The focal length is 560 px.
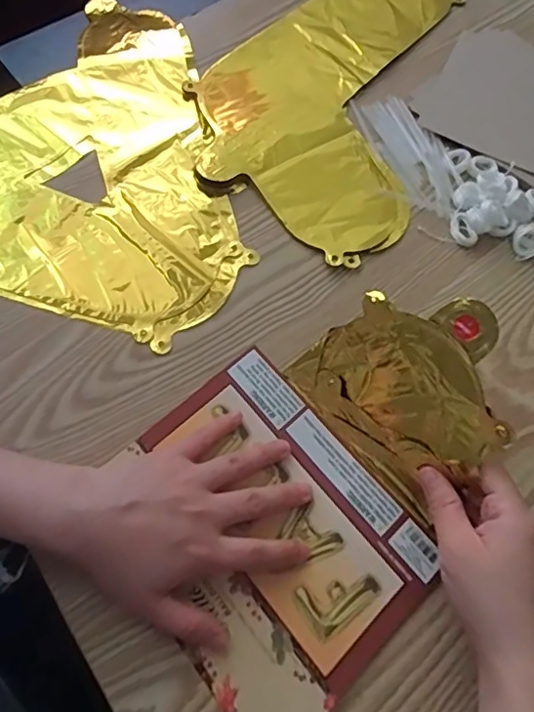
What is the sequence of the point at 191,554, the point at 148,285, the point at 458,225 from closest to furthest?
the point at 191,554, the point at 148,285, the point at 458,225

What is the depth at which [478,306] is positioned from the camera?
0.371m

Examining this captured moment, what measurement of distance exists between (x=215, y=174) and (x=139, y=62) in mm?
174

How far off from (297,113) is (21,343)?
0.337 meters

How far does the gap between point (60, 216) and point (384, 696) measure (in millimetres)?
410

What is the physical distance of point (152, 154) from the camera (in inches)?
19.37

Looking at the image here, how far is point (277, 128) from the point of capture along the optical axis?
514mm

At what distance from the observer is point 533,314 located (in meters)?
0.487

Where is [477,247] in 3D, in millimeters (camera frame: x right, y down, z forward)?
(183, -99, 501)

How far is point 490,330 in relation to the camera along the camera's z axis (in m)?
0.364

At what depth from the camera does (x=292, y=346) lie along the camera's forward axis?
1.470 feet

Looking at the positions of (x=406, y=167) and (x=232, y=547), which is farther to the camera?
(x=406, y=167)

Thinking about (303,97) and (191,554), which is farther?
(303,97)

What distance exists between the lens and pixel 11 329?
424 millimetres

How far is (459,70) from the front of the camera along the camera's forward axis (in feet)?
1.888

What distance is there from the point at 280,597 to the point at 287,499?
57mm

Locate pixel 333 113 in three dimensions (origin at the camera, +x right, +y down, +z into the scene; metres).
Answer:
(0.067, -0.246, 0.538)

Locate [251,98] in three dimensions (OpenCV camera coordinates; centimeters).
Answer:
(-1.5, -25.9, 52.4)

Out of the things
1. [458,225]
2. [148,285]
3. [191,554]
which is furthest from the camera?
[458,225]

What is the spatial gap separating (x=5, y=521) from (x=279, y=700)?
192mm

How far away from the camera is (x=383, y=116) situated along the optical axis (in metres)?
0.540

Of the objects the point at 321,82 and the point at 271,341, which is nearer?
the point at 271,341

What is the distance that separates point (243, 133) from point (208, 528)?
34.6cm
